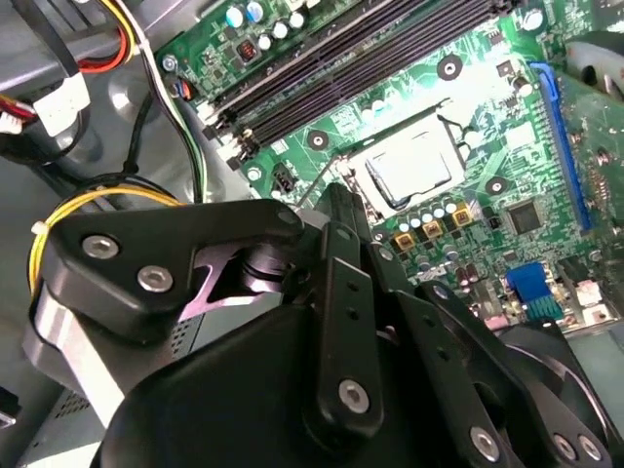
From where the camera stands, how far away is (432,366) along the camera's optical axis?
7.9cm

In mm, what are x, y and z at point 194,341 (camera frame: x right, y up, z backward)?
(-48, -45, -157)

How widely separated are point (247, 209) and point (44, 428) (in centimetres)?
14.9

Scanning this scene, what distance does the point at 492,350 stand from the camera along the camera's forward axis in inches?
4.00

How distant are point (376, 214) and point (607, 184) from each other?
0.372ft

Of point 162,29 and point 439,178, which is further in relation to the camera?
point 439,178

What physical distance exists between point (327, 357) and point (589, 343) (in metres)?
0.22

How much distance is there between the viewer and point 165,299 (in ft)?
0.23

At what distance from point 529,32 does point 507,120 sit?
0.04 meters

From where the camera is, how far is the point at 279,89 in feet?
0.63

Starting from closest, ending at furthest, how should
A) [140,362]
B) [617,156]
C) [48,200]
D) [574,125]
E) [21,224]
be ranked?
[140,362], [617,156], [574,125], [21,224], [48,200]

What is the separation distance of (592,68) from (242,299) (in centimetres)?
15.6

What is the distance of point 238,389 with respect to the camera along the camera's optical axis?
63mm

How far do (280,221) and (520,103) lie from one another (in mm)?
155

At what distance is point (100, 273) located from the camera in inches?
2.69

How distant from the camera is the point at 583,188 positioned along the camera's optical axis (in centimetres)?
20.1

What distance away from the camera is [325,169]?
20.7cm

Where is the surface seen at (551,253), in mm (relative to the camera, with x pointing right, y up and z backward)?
(155, -14, -247)

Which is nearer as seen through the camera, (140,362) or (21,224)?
(140,362)

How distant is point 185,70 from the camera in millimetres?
197

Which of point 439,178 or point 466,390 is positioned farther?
point 439,178

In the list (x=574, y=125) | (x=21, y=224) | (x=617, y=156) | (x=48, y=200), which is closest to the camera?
(x=617, y=156)

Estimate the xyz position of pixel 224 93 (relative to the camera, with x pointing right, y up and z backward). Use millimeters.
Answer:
(-44, 70, -195)
